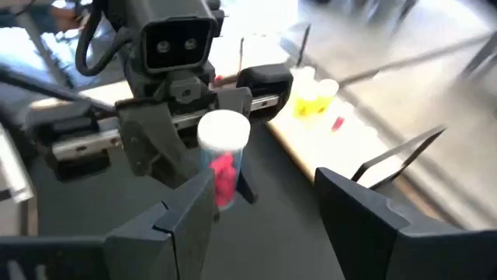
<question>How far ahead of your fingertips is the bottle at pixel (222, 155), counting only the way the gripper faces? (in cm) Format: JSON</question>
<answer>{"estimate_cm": 2.3}</answer>
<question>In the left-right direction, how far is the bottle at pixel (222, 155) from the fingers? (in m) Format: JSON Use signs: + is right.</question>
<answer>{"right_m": -0.023}</answer>
